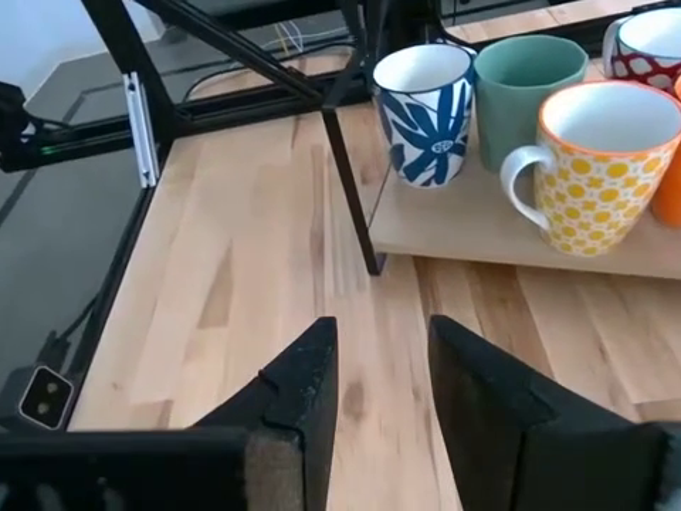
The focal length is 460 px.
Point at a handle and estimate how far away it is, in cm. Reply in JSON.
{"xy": [528, 155], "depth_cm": 30.3}
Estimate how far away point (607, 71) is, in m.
0.381
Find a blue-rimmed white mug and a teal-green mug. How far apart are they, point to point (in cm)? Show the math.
Blue-rimmed white mug: pixel (424, 75), depth ≈ 40.1 cm
Teal-green mug: pixel (531, 64), depth ≈ 40.8 cm
Difference across the image ≈ 9.7 cm
Depth difference = 40.8 - 40.1 = 0.7 cm
Straight-line distance = sqrt(difference across the image^2 + depth difference^2) = sqrt(9.7^2 + 0.7^2) = 9.7 cm
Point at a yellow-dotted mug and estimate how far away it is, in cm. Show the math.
Position in the image: (613, 122)
Opposite edges: (539, 121), (650, 198)
Size in the image = sqrt((650 - 539)^2 + (198 - 121)^2) = 135 px
True size ≈ 8.8 cm
Distance from the camera = focal length * true size / size in the image = 460 * 8.8 / 135 = 30.0 cm
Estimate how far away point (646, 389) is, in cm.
32.5
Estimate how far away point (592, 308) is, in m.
0.375
